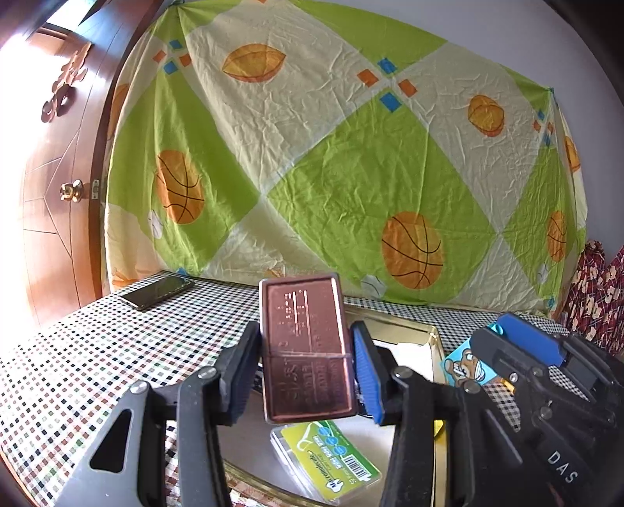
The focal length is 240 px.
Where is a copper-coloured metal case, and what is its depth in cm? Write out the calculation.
Location: (306, 347)
Endpoints: (261, 352), (352, 345)
Size in the image = √((352 − 261)² + (352 − 345)²) = 91 px
Physical size ≈ 4.2 cm
Distance from the camera = focal length × physical size / size in the image = 240 × 4.2 / 91 = 11.1 cm
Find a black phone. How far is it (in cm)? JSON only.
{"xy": [158, 293], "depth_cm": 38.7}
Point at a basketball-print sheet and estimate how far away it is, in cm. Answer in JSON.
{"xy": [332, 156], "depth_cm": 41.3}
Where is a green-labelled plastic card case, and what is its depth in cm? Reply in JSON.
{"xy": [330, 458], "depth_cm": 12.2}
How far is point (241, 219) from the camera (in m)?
0.469
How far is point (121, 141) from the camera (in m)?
0.385
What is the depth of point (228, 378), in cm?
7.4
